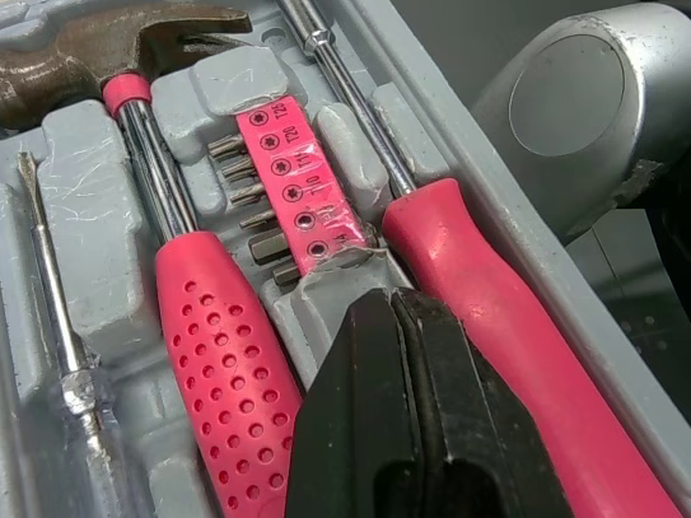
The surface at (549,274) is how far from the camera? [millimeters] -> 97 mm
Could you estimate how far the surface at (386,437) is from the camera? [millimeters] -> 59 mm
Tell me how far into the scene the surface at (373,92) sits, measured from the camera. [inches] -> 4.9 in
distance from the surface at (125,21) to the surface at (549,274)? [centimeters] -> 12.2 cm
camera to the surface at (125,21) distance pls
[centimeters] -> 13.1 cm
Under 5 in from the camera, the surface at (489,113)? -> Nope
